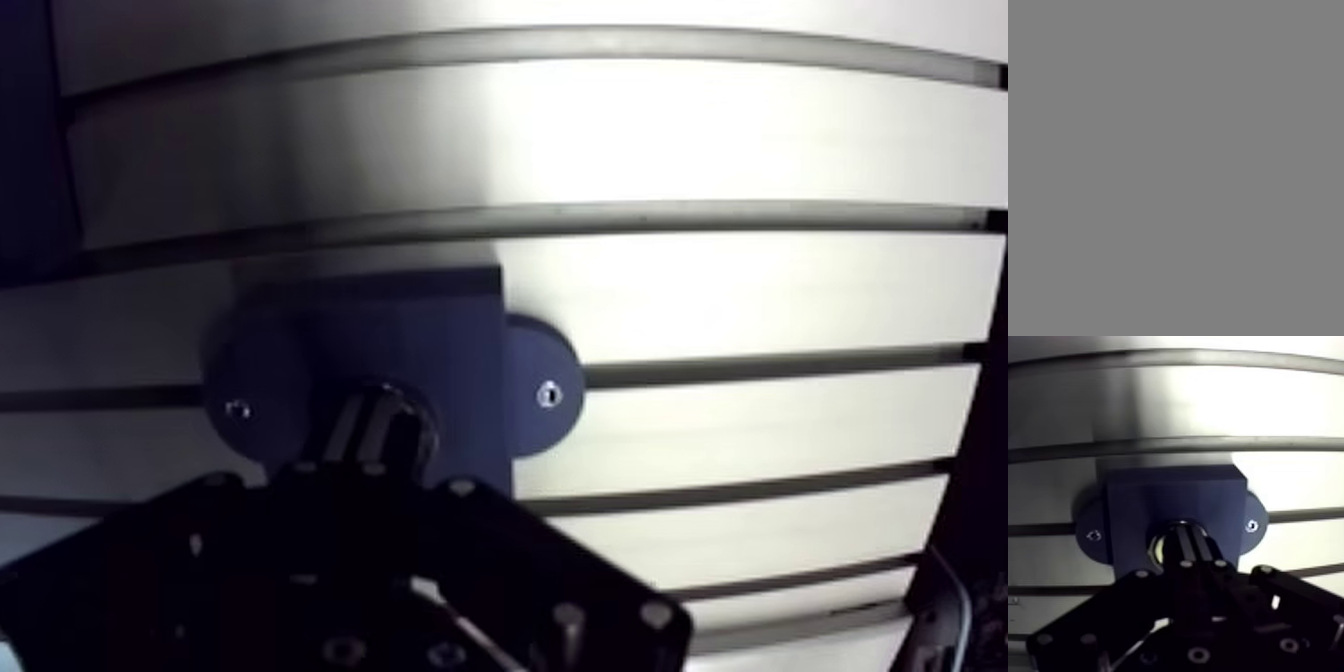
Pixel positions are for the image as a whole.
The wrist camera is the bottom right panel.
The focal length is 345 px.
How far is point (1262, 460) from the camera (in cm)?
19.5
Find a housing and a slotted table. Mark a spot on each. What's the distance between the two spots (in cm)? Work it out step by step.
Housing: pixel (1172, 495), depth: about 17.6 cm
Slotted table: pixel (1197, 402), depth: about 18.0 cm
Gap across the image: about 5.4 cm
Depth gap = 18.0 - 17.6 = 0.4 cm
Distance = sqrt(gap across the image^2 + depth gap^2) = sqrt(5.4^2 + 0.4^2) = 5.4 cm
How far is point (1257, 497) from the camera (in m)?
0.204
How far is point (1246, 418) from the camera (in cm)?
18.3
